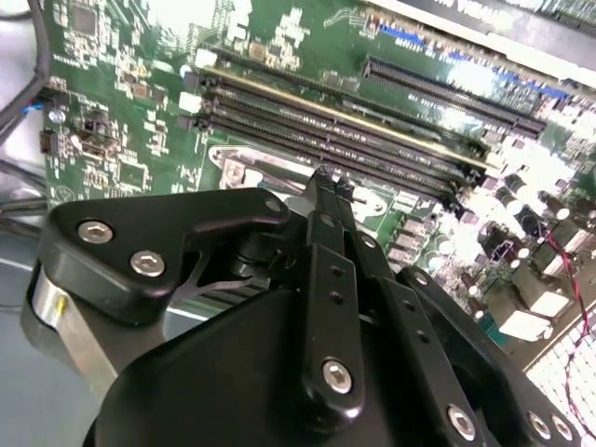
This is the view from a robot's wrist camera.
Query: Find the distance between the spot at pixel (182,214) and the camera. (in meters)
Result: 0.090 m
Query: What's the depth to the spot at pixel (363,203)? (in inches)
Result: 8.1 in
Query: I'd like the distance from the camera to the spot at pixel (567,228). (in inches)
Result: 7.8 in
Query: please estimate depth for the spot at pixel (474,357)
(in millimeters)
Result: 95 mm
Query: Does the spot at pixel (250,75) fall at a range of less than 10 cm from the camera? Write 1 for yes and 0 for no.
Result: 0
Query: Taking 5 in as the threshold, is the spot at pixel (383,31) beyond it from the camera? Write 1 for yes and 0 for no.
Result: 1
